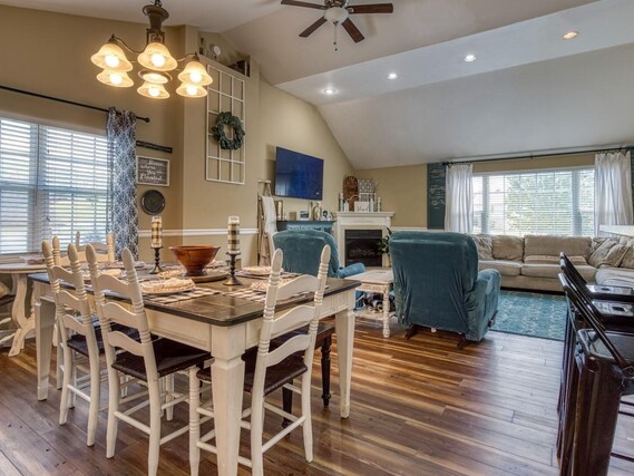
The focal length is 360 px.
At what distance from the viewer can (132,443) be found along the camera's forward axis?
188 cm

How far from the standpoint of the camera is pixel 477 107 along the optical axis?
6.10m

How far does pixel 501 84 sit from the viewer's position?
557 centimetres

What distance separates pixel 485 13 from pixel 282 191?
12.1 feet

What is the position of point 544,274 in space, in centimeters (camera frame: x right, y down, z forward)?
(361, 58, 560)

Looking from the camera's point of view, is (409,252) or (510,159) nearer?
(409,252)

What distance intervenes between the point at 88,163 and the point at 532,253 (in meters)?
6.79

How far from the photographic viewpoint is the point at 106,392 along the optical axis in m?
2.42

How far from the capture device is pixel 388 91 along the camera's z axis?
6.04m

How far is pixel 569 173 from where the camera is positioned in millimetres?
6394

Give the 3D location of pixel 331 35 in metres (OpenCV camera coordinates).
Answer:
(0.18, -2.56, 4.50)

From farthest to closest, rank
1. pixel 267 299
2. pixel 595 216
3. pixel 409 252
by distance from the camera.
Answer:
pixel 595 216 → pixel 409 252 → pixel 267 299

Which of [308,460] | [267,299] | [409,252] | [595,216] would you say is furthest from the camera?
[595,216]

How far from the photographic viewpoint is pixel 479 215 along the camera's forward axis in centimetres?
728

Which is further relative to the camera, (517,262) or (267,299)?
(517,262)

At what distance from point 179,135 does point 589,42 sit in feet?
16.8

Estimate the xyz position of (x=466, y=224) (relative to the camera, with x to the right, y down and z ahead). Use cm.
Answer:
(305, -28, 724)

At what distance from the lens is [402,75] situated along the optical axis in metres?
5.23

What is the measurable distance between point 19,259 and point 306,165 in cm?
442

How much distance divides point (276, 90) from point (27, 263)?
4316mm

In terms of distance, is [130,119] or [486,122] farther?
[486,122]

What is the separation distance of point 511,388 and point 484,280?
1015mm

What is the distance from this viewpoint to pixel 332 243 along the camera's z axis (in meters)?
3.47
